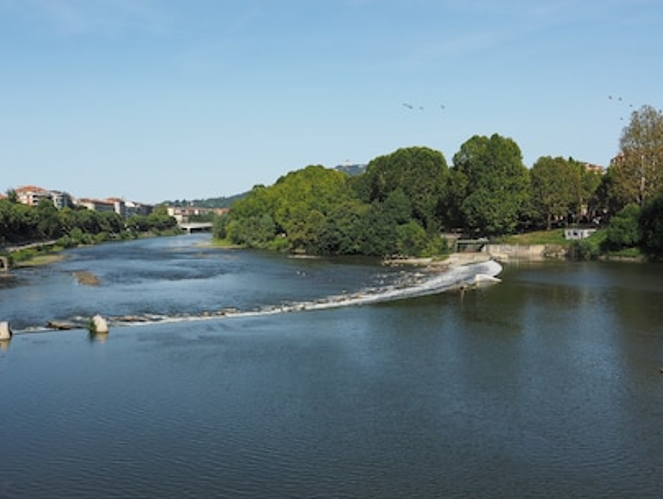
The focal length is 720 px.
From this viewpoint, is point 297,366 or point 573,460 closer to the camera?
point 573,460

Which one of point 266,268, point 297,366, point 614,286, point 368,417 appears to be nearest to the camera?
point 368,417

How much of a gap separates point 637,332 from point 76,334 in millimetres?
27795

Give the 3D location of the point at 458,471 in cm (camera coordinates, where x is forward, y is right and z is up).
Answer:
(1697, 299, -522)

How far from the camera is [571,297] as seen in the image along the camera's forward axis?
163 ft

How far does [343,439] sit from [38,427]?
867 centimetres

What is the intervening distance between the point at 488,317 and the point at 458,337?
7.15 metres

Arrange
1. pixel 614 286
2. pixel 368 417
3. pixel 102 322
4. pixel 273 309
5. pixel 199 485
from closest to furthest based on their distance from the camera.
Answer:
pixel 199 485 < pixel 368 417 < pixel 102 322 < pixel 273 309 < pixel 614 286

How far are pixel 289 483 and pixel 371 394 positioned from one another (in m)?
7.90

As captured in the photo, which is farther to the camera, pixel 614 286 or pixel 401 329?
pixel 614 286

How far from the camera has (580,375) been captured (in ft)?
87.8

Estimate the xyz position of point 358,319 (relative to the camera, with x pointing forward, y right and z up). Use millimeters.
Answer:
(40401, 1527, -3922)

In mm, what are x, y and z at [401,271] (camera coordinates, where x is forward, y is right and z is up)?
(70883, 6903, -2191)

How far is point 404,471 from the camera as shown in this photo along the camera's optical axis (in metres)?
16.9

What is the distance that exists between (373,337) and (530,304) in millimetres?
16541

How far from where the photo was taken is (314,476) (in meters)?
16.6

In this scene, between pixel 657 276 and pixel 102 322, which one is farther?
pixel 657 276

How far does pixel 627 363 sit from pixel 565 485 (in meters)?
14.1

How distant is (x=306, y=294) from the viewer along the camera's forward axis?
171 ft

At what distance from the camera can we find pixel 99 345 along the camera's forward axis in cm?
3234

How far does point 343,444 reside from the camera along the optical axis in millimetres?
18818

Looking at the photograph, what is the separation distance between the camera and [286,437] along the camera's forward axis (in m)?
19.4

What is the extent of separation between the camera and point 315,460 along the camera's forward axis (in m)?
17.6
